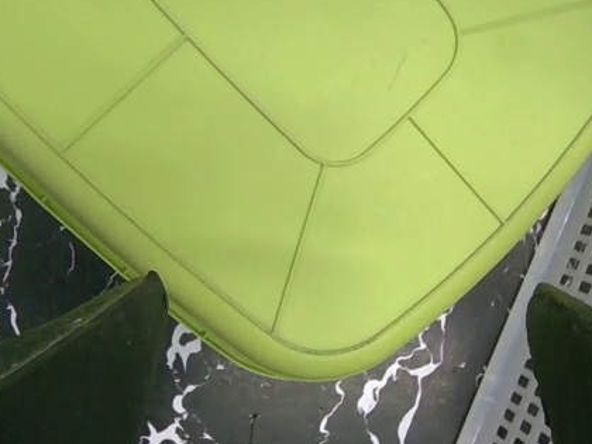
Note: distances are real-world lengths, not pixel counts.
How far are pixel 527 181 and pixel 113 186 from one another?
0.561 feet

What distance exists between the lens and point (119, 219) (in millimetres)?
236

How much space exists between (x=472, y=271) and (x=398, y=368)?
0.345ft

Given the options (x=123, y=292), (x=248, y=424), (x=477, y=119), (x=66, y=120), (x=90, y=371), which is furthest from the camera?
(x=248, y=424)

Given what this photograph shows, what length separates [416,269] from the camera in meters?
0.255

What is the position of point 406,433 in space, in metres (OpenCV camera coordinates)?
(0.064, 0.122, 0.348)

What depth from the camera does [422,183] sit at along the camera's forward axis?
9.91 inches

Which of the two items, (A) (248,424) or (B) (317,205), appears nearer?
(B) (317,205)

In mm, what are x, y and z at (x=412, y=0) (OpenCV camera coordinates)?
(48, -90, 243)

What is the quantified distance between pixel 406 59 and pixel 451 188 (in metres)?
0.057

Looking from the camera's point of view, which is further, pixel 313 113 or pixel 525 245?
pixel 525 245

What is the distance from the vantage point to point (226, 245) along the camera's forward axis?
9.54 inches

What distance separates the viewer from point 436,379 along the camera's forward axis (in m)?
0.348

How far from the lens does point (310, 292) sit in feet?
0.817

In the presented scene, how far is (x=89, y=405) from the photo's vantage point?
11.1cm

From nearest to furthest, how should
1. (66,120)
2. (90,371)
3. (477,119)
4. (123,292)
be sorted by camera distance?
(90,371) < (123,292) < (66,120) < (477,119)

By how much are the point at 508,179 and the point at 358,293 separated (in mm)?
82

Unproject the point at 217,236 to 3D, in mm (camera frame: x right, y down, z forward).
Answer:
(-30, 5, 241)

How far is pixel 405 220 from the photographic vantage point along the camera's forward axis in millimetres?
252

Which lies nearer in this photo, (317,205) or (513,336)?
(317,205)

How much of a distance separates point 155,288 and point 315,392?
211mm

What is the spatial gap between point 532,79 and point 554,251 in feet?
0.442

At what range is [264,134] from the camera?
0.240 m
